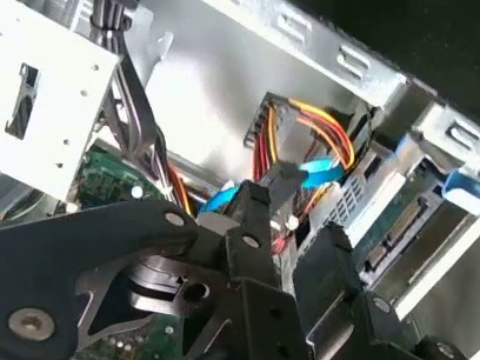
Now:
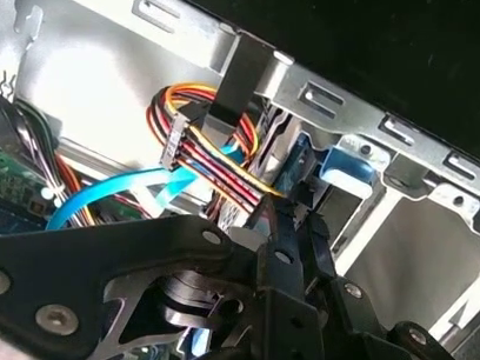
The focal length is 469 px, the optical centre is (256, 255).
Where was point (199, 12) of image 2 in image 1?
[384, 65]
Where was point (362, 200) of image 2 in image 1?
[469, 215]
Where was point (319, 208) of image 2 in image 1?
[431, 218]
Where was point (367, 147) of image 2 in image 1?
out of view
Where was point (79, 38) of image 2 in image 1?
[179, 55]
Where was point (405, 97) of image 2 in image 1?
out of view
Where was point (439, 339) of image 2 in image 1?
out of view
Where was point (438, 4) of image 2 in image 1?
out of view
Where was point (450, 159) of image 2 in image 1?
out of view
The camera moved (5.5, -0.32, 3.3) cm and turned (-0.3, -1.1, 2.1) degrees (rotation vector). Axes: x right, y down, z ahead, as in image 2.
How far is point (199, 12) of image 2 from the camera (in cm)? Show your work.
Match in image 1: (384, 65)
Lens distortion: small
With the camera's turn undone = (384, 65) rotated by (0.3, 1.1, -2.1) degrees = (387, 56)
Disparity in x = 387 − 199 = 188 px
Pixels from centre = 387 − 256 = 131 px
Depth = (focal length × move right − pixels from centre × move ahead) ÷ disparity = (469 × 5.5 − 131 × 3.3) ÷ 188 = (2579.5 − 432.3) ÷ 188 = 2147.2 ÷ 188 = 11.4 cm
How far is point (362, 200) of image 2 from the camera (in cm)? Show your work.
Match in image 1: (469, 215)
Lens distortion: small
With the camera's turn undone = (469, 215) rotated by (0.3, 1.1, -2.1) degrees = (478, 204)
Disparity in x = 478 − 362 = 116 px
Pixels from centre = 478 − 256 = 222 px
Depth = (focal length × move right − pixels from centre × move ahead) ÷ disparity = (469 × 5.5 − 222 × 3.3) ÷ 116 = (2579.5 − 732.6) ÷ 116 = 1846.9 ÷ 116 = 15.9 cm
